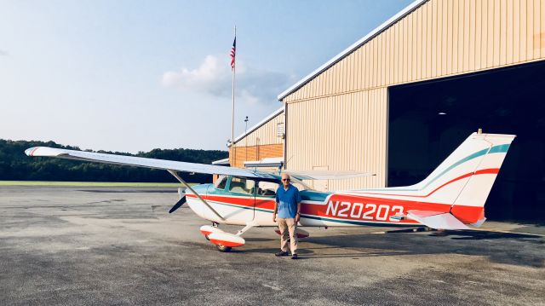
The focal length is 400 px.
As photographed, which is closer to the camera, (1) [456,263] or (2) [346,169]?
(1) [456,263]

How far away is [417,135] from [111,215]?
1953 cm

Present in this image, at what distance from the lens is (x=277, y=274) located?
7.21 m

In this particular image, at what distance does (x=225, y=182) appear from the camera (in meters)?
10.2

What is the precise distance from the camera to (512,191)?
31391 millimetres

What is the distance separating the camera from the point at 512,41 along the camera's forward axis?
12477 mm

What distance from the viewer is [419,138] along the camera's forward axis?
2675 centimetres

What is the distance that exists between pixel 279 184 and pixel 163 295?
4.36 metres

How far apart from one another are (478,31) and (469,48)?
1.93 feet

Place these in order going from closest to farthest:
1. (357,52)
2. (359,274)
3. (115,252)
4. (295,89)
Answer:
(359,274) < (115,252) < (357,52) < (295,89)

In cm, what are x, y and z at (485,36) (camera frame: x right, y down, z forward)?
(705, -386, 1319)

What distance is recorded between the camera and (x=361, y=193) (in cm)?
922

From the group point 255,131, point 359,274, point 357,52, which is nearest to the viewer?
point 359,274

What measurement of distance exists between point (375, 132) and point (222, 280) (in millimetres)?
11423

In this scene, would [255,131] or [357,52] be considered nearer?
[357,52]

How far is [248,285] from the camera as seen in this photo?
6.41 m

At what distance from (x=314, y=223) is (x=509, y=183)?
2824cm

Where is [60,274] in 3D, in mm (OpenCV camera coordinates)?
(-3672, 2098, 6922)

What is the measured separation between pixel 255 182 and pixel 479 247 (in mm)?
6109

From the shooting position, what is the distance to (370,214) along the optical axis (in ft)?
29.0

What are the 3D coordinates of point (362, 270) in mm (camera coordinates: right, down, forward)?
(1715, 2243, 7613)

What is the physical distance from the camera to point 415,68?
595 inches

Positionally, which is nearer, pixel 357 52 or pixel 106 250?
pixel 106 250
